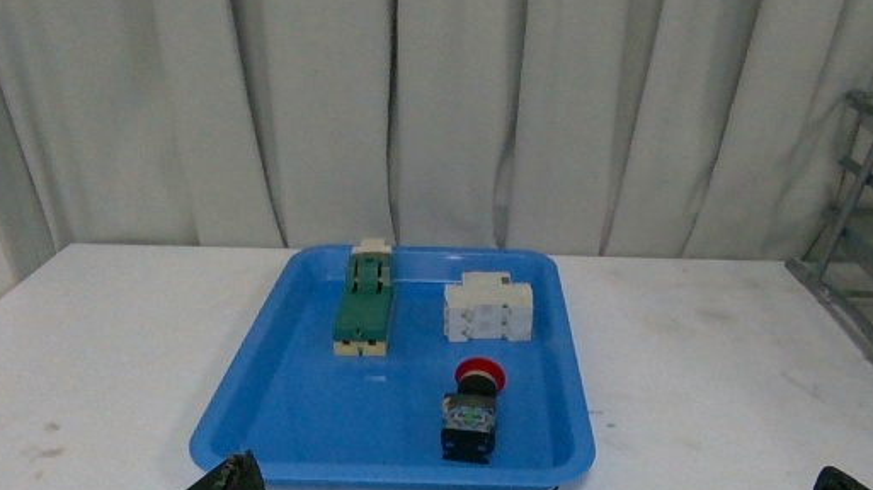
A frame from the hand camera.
Prompt: L/R offset to the blue tray at pixel (325, 419) from the tips?
a. right 11.0 centimetres b. left 11.0 centimetres
Response: b

Prompt: depth from camera for the blue tray at pixel (325, 419)
a. 107.3 centimetres b. 23.4 centimetres c. 10.9 centimetres d. 50.1 centimetres
Response: d

